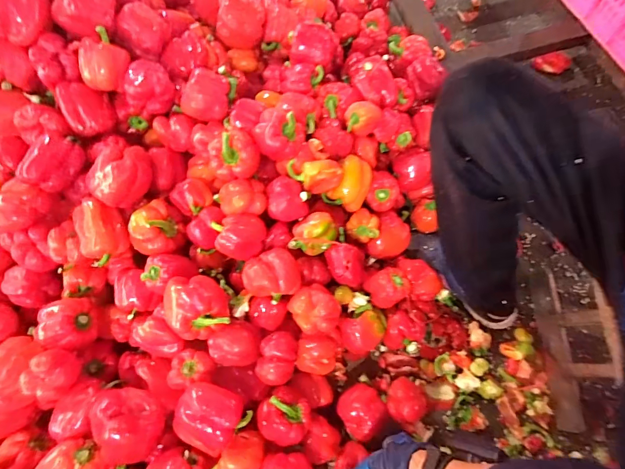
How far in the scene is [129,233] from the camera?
2.024 feet

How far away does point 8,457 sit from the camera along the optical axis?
587 millimetres

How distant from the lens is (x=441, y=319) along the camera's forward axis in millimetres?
668

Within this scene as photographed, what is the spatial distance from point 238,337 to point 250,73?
54.4 centimetres

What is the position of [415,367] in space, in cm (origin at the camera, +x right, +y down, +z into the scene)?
(18.4, 23.7, 65.0)

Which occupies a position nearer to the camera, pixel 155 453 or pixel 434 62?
pixel 155 453

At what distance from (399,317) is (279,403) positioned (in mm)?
242

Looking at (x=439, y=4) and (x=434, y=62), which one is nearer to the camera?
(x=434, y=62)

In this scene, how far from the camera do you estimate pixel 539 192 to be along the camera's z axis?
1.423ft

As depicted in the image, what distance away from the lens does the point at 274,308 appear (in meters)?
0.60

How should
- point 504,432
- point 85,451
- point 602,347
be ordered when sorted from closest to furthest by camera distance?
point 85,451, point 504,432, point 602,347

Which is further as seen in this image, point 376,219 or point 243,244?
point 376,219

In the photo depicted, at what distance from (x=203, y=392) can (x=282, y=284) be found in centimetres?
19.1

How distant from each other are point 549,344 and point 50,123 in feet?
3.15

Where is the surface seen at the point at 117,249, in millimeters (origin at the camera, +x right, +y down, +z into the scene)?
(-328, 25, 613)

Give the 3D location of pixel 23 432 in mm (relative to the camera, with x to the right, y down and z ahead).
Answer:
(-483, 331, 609)

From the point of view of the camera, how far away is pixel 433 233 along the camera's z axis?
2.424 feet

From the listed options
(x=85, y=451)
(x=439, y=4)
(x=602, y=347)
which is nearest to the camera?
(x=85, y=451)

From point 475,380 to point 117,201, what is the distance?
2.231 feet

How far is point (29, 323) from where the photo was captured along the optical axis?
66.5 cm

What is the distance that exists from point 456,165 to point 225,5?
585mm

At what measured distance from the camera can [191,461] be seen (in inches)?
21.29

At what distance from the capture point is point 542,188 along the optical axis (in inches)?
16.98
